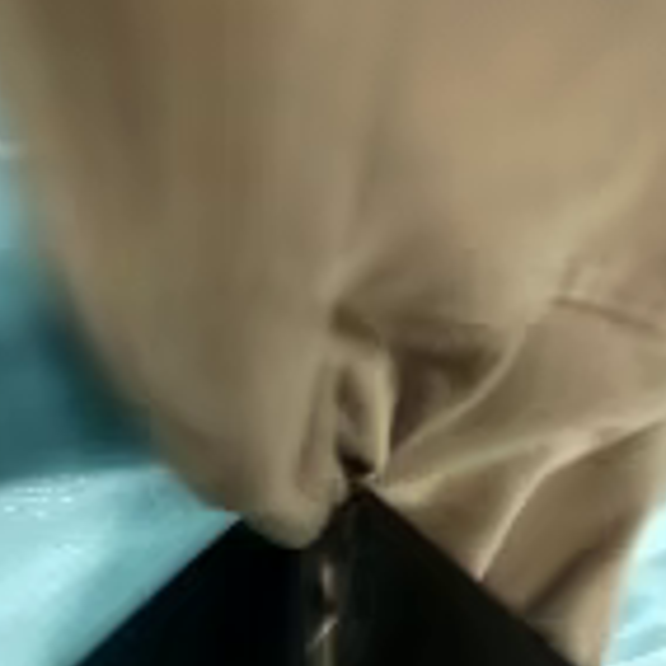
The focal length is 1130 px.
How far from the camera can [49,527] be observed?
157 millimetres

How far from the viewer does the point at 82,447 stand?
0.151 metres

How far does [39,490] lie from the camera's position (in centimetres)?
15.1

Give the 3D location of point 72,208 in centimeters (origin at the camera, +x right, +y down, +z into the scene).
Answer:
(-2.9, -1.4, 12.7)

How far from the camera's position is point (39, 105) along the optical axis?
4.60 inches

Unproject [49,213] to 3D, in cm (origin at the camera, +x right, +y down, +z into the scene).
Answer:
(-3.1, -1.3, 12.5)

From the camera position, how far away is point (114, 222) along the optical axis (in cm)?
13.1

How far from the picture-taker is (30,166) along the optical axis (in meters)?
0.121

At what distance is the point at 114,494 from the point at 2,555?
0.056 feet

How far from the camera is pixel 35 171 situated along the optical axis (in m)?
0.121

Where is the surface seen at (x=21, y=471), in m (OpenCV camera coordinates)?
(-0.041, 0.018, 0.147)

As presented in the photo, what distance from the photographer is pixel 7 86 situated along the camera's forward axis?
114 mm

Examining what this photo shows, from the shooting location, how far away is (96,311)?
0.452 feet
